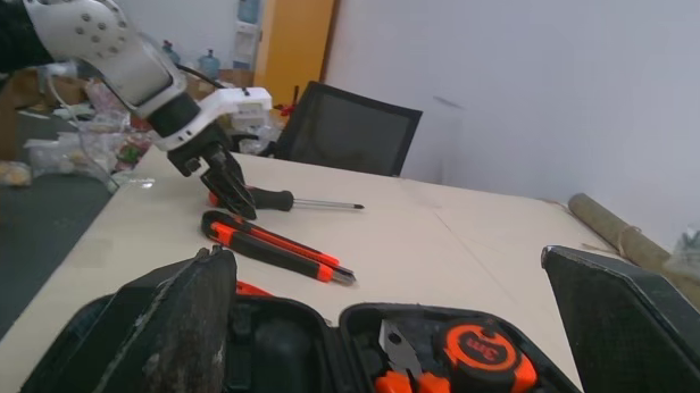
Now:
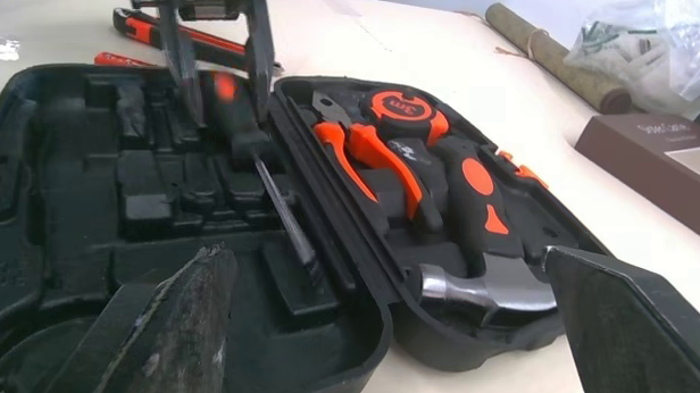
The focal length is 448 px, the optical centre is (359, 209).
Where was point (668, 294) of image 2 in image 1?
on the gripper
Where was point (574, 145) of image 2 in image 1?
hidden
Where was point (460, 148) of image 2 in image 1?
out of view
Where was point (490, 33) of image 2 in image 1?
[574, 224]
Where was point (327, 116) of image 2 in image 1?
[394, 361]
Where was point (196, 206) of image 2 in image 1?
out of view
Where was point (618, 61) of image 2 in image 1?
out of view
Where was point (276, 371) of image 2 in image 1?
out of view
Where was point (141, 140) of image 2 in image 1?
hidden
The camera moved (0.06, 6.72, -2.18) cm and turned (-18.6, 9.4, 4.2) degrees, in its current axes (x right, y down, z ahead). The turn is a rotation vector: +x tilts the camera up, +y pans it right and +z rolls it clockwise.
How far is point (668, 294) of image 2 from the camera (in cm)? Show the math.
In image 1: it moves with the camera, so can't triangulate
Estimated depth ≈ 6.8 cm
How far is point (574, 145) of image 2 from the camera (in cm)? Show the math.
In image 1: hidden, so can't triangulate
Estimated depth ≈ 47.2 cm
